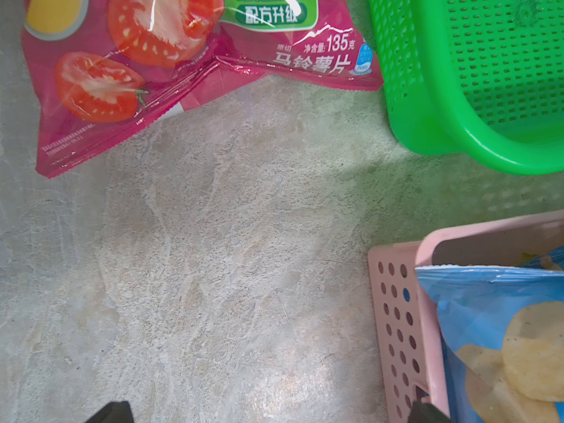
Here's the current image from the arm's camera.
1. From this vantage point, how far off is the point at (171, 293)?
21.1 centimeters.
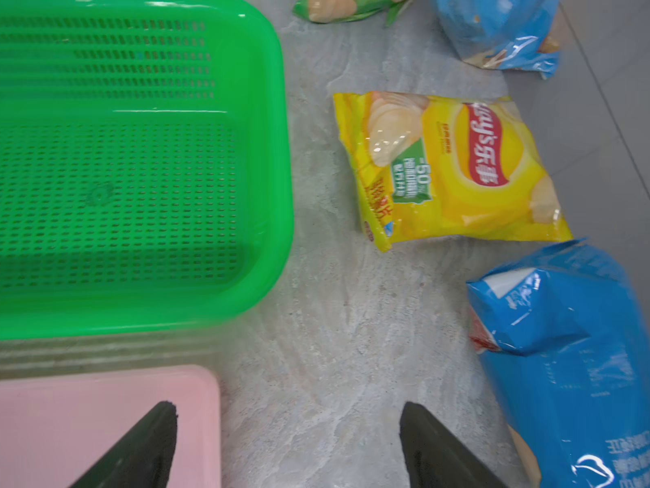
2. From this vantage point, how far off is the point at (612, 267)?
25.9 centimeters.
